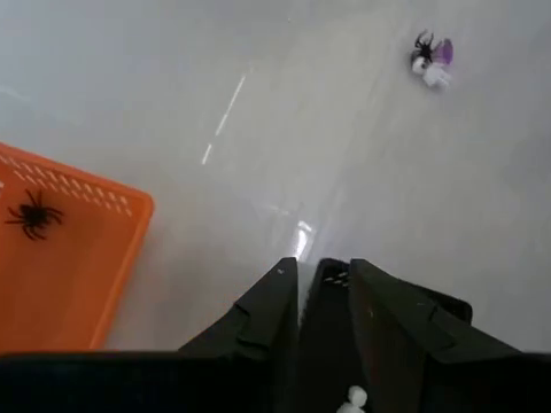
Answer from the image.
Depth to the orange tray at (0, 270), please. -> 9.6 in
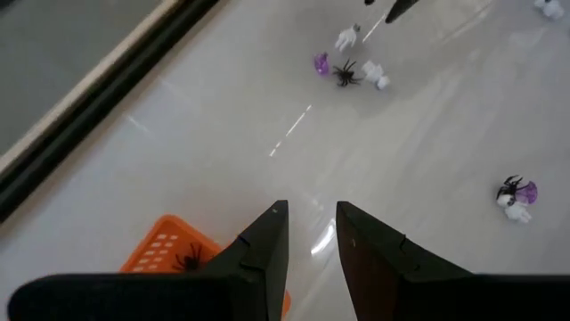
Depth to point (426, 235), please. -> 11.4 in
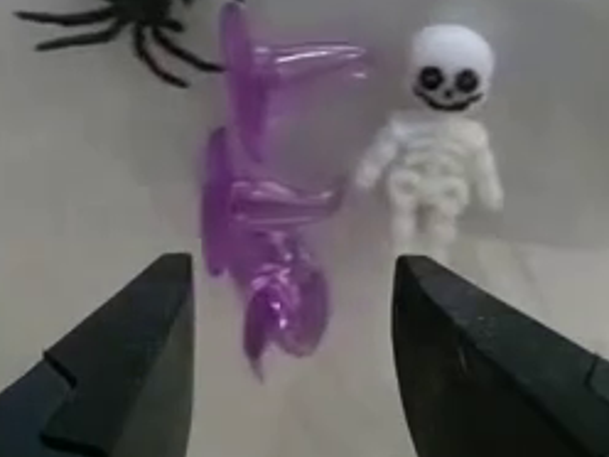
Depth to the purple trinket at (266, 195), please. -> 5.0 in
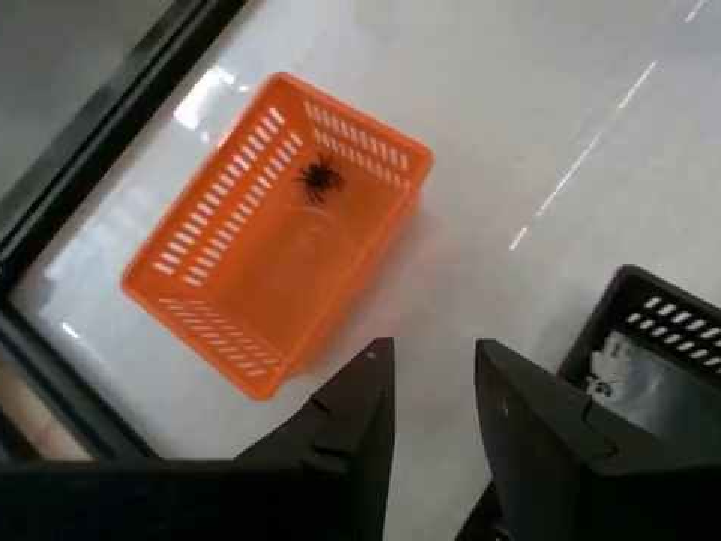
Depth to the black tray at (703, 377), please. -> 9.3 in
